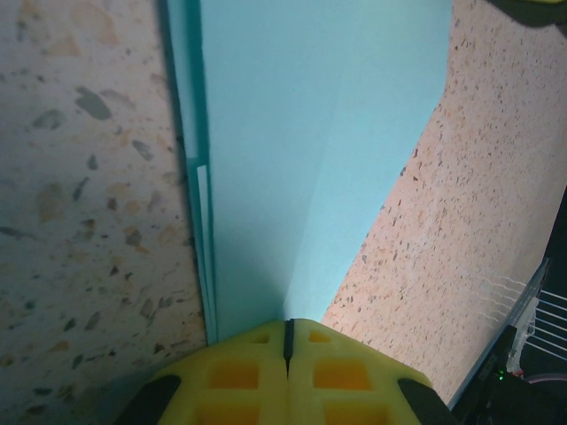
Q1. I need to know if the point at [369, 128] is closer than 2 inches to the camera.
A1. no

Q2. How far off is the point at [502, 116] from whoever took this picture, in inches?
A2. 7.2 inches

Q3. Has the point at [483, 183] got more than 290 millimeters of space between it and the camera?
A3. no

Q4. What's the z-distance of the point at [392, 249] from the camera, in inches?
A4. 5.1 inches

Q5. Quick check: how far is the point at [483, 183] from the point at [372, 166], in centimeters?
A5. 12.0 centimeters

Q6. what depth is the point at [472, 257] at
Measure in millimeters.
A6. 218 millimeters

